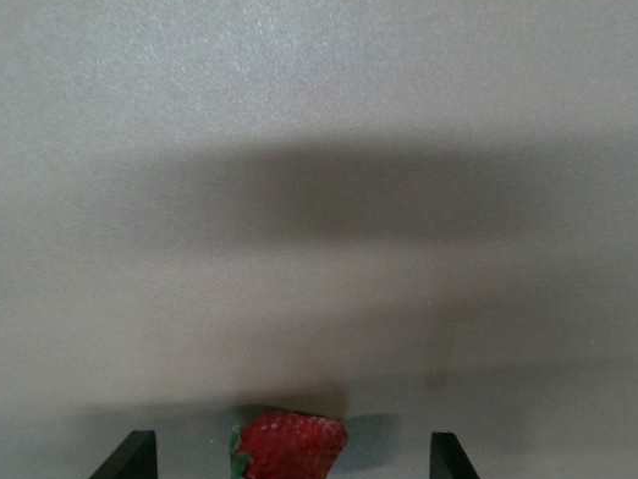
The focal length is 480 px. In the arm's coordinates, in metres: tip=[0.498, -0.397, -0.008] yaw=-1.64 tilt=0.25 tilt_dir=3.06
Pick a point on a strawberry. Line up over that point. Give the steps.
Strawberry: pixel (287, 461)
Spot straight below the gripper: (294, 443)
Gap right in the image ≈ 0.000 m
Gap up in the image ≈ 0.012 m, ignoring height (the point only appears below the landing spot because of the viewpoint)
Image right, in the arm's axes = (cos(yaw), sin(yaw)) = (cos(-1.64), sin(-1.64)) = (-0.069, -0.998)
Image up, in the arm's axes = (-sin(yaw), cos(yaw)) = (0.998, -0.069)
Move = gap right * image right + gap up * image up = 0.000 * (-0.069, -0.998) + 0.012 * (0.998, -0.069) = (0.012, -0.001) m
New position = tip + move = (0.498, -0.397) + (0.012, -0.001) = (0.510, -0.398) m
Distance to move = sqrt(0.012^2 + (-0.001)^2) = 0.012 m
Lined up before the move (within 0.02 m)? 0.012 < 0.02, so yes
